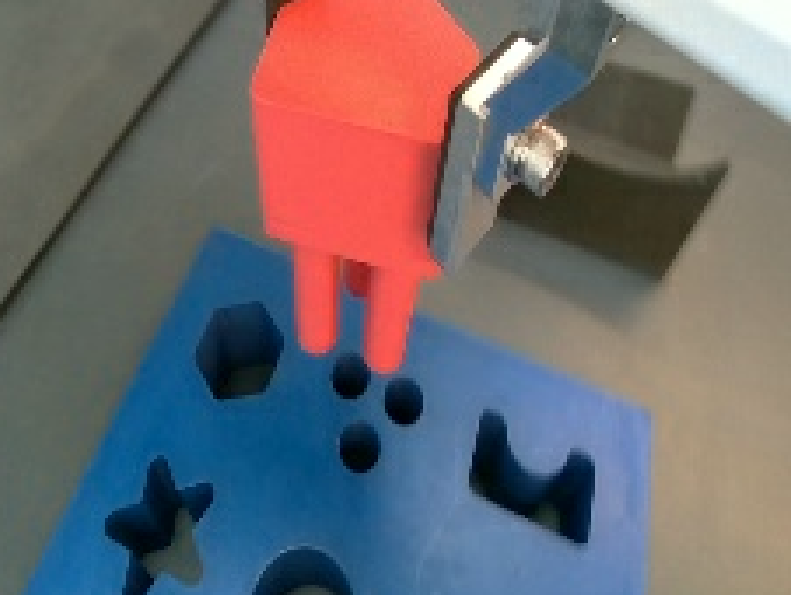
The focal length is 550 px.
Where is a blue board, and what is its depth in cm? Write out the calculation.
Location: (477, 512)
Edges: (92, 467), (649, 467)
Apparent span = 649 − 92 = 557 px
Real span ≈ 24.2 cm
Distance = focal length × real span / apparent span = 550 × 24.2 / 557 = 23.9 cm
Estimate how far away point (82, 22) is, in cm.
38.2
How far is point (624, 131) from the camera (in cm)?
38.1
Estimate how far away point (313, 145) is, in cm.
13.2
